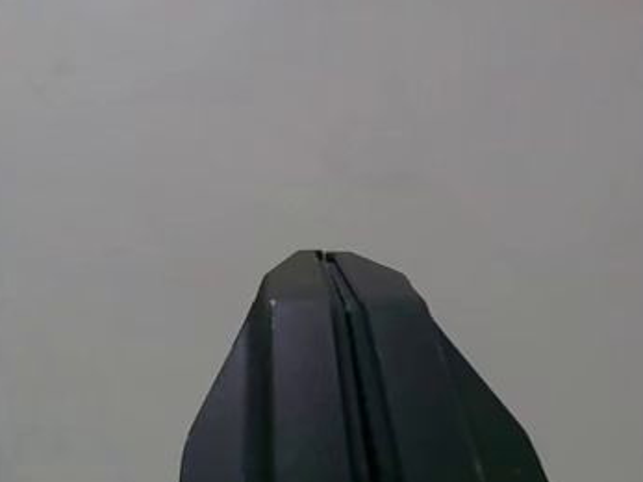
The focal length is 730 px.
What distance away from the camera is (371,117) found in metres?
0.290

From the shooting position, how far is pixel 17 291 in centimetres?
21.0

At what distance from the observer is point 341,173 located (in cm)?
26.3

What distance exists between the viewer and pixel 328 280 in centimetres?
8.3

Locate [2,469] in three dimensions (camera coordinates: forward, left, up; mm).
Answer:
(174, 78, -56)

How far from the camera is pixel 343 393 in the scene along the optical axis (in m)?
0.068

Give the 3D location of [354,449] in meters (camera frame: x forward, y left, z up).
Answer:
(0.064, -0.003, -0.018)

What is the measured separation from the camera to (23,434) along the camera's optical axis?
7.12 inches

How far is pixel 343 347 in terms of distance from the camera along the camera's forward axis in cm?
7.2

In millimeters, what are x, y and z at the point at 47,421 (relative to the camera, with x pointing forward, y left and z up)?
(184, 70, -46)

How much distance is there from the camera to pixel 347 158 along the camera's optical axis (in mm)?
269

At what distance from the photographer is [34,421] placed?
183 mm
